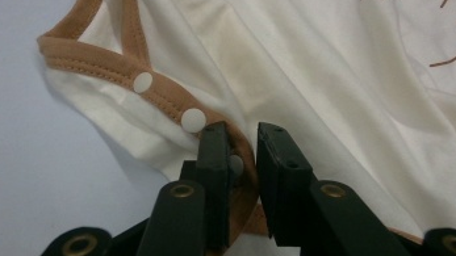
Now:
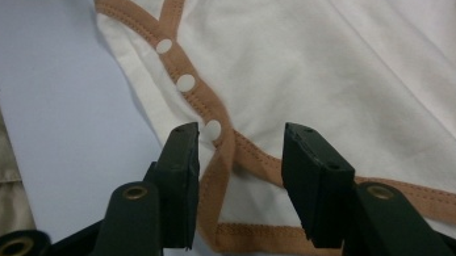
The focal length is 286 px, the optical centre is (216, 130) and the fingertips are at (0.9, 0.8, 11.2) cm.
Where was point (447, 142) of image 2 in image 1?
[351, 167]
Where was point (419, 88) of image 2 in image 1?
[325, 107]
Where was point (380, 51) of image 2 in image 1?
[286, 67]
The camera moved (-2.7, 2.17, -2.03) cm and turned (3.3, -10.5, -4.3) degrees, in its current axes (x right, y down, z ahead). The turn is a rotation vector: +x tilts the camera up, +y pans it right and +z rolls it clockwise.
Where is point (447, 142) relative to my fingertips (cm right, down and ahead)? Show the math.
Same point in image 1: (351, 167)
Lens distortion: small
Without the rotation = (351, 167) rotated by (-3.3, 10.5, 4.3) degrees = (420, 203)
Shift in y = 203 − 142 = 61 px
Pixels from centre = 203 − 130 = 73 px
Depth = (focal length × move down − pixels from centre × move ahead) ÷ shift = (286 × 2.17 − 73 × (-2.03)) ÷ 61 = (620.62 − (-148.19)) ÷ 61 = 768.81 ÷ 61 = 12.6 cm
Right of the camera = (x − centre x) × depth ÷ focal length = (447 − 216) × 12.6 ÷ 286 = 10.2 cm
Down from the camera = (y − centre y) × depth ÷ focal length = (142 − 130) × 12.6 ÷ 286 = 0.5 cm
Offset = (right, down, depth) − fingertips = (10.2, 0.5, 12.6) − (0.9, 0.8, 11.2) = (9.3, -0.3, 1.4) cm
Between the fingers? no
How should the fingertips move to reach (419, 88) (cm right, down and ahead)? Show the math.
Same point in image 1: (325, 107)
Lens distortion: small
Without the rotation = (325, 107) rotated by (-3.3, 10.5, 4.3) degrees = (391, 133)
Shift in y = 133 − 88 = 45 px
Pixels from centre = 133 − 130 = 3 px
Depth = (focal length × move down − pixels from centre × move ahead) ÷ shift = (286 × 2.17 − 3 × (-2.03)) ÷ 45 = (620.62 − (-6.09)) ÷ 45 = 626.71 ÷ 45 = 13.9 cm
Right of the camera = (x − centre x) × depth ÷ focal length = (419 − 216) × 13.9 ÷ 286 = 9.9 cm
Down from the camera = (y − centre y) × depth ÷ focal length = (88 − 130) × 13.9 ÷ 286 = -2.0 cm
Offset = (right, down, depth) − fingertips = (9.9, -2.0, 13.9) − (0.9, 0.8, 11.2) = (9.0, -2.8, 2.7) cm
Between the fingers? no
